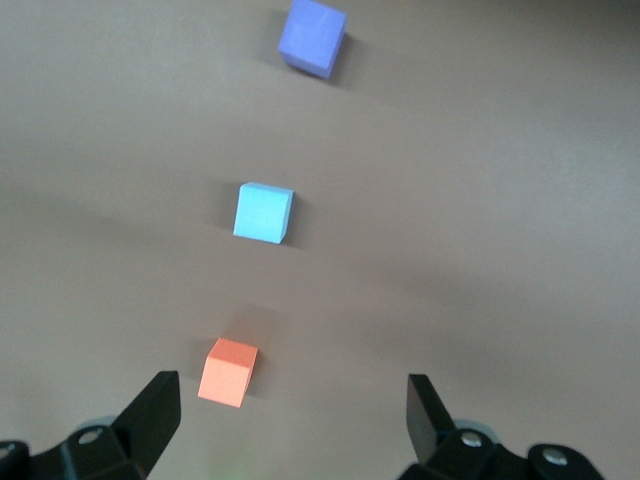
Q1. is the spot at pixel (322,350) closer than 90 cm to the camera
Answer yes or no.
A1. Yes.

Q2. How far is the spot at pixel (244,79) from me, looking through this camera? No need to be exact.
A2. It's about 49 cm away.

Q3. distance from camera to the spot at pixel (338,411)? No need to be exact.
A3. Looks like 59 cm.

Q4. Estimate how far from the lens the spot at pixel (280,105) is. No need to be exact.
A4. It's 50 cm away.

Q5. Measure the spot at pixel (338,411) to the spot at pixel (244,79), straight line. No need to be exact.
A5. Looks like 50 cm.

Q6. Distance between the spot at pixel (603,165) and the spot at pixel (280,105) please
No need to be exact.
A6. Roughly 43 cm in a straight line.

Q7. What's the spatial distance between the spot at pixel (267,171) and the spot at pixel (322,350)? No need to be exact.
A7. Estimated: 27 cm.

